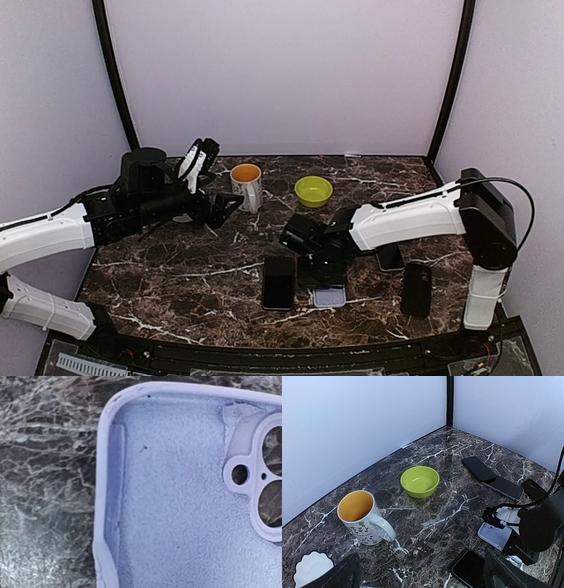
### For the log: distance between the surface at [128, 555] and the surface at [62, 563] in centimeters?
Approximately 2.4 cm

### Camera-to-pale lilac silicone phone case at [201, 556] range in centimeters?
Approximately 8.9 cm

### I'd like the distance from the camera to the surface at [179, 515]. I need it in centimeters.
Approximately 8.6 cm

### Could you estimate how far the surface at [128, 555] is from the camera in centimeters?
Approximately 8.7 cm

### How far away does the surface at [117, 548] sit from the point where this was shot in centimeters?
Approximately 8.6 cm

### Depth reading at the surface at [62, 563] in centimeters?
Approximately 8.9 cm

### the depth at the surface at [137, 474] in centimeters?
Approximately 8.3 cm

